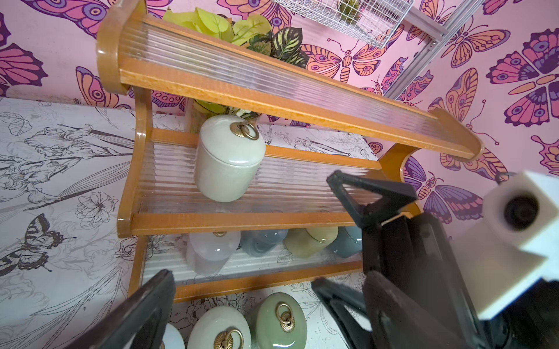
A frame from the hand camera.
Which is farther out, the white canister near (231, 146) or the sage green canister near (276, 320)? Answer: The sage green canister.
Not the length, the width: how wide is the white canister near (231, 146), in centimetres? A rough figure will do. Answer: Approximately 7 cm.
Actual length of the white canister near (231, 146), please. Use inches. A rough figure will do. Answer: Approximately 4 in.
